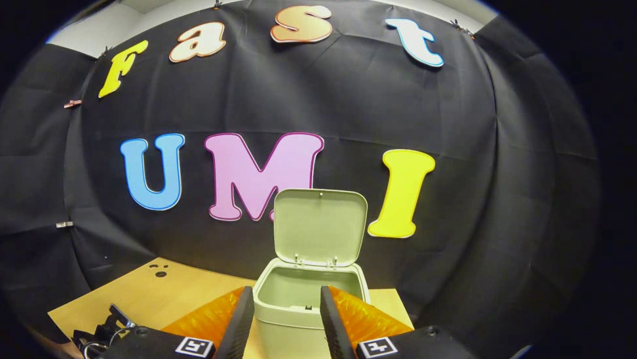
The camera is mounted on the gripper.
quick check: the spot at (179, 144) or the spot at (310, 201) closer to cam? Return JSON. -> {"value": "spot at (310, 201)"}
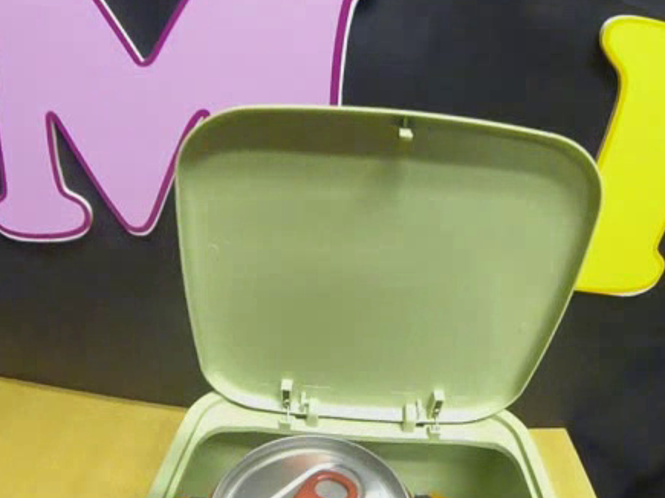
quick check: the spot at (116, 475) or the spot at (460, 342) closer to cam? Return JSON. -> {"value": "spot at (460, 342)"}
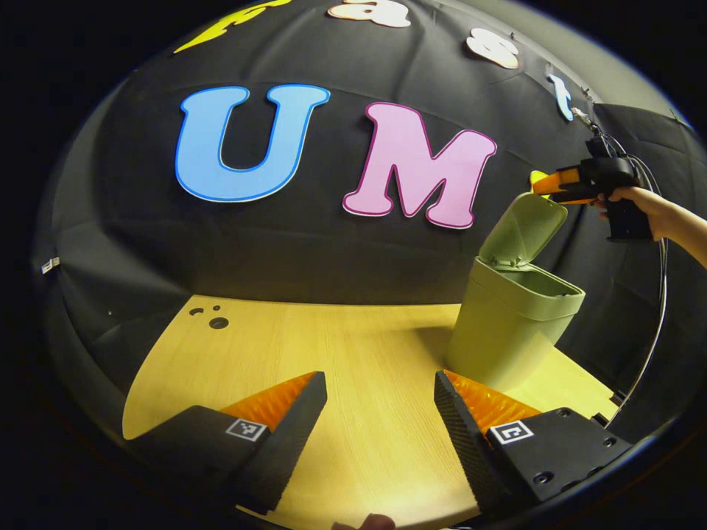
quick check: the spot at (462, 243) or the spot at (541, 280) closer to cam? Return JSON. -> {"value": "spot at (541, 280)"}
